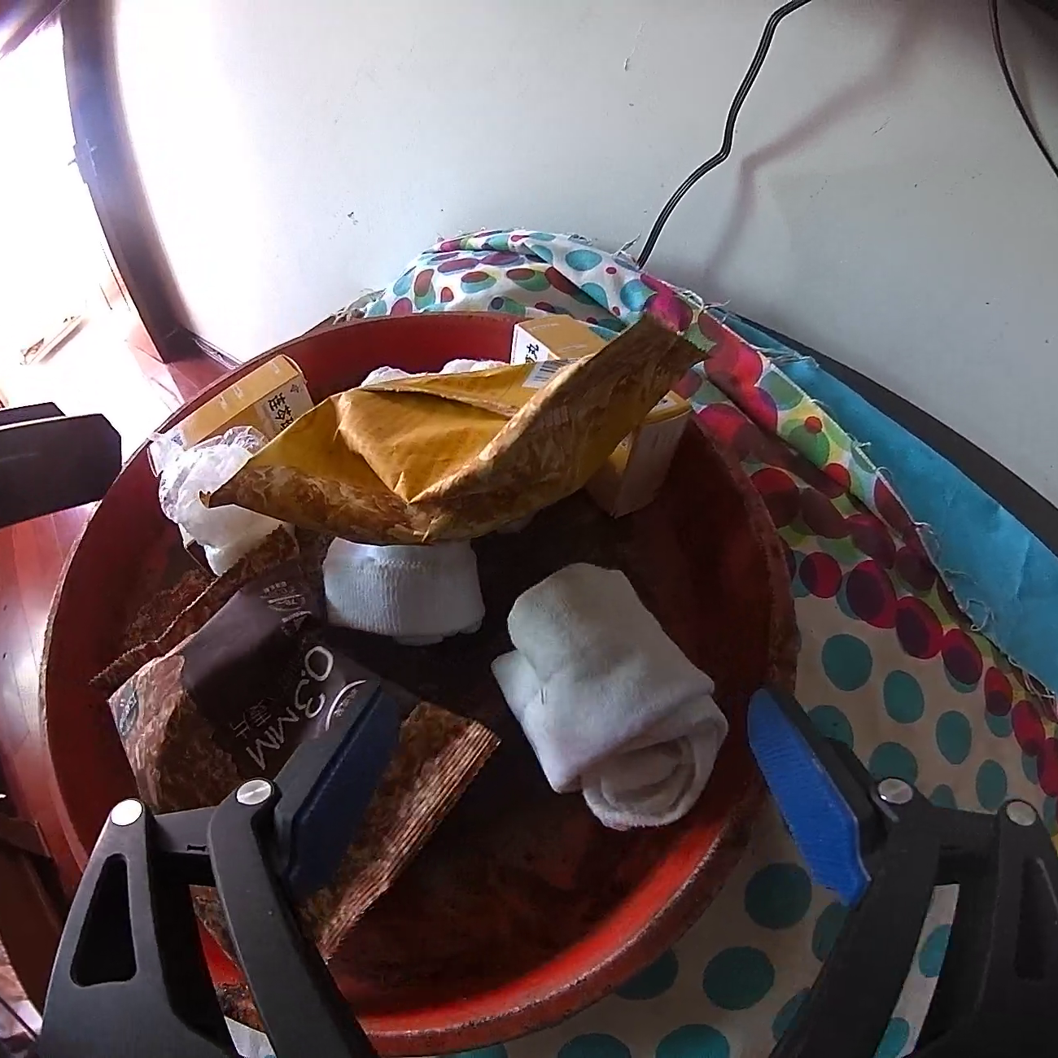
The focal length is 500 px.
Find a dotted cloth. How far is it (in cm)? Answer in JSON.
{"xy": [861, 676], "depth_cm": 17.9}
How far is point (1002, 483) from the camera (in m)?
0.252
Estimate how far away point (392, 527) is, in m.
0.113
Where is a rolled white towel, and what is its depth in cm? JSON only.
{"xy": [617, 709], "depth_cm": 11.8}
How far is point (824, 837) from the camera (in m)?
0.065
